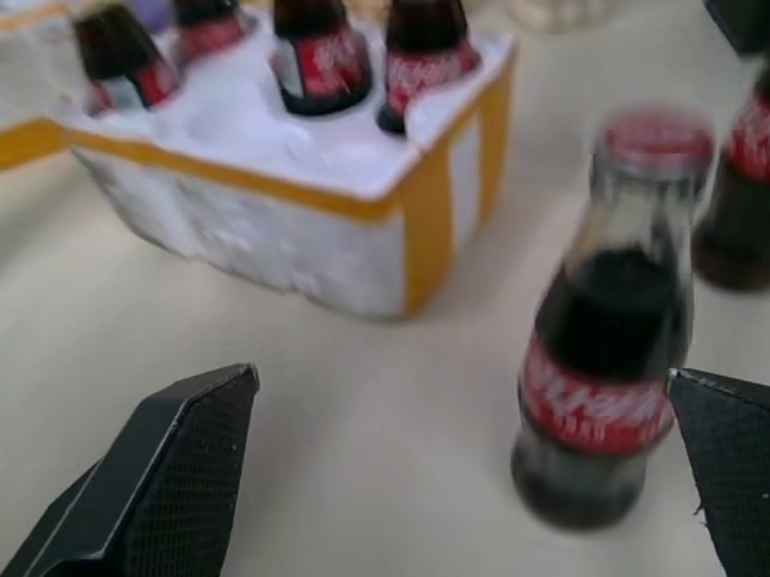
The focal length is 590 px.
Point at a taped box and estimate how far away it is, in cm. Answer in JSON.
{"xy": [332, 210], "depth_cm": 28.3}
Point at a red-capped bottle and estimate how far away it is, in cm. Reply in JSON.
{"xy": [614, 318], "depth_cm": 17.6}
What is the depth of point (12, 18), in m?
0.485
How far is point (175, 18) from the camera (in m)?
0.396
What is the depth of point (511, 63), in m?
0.351
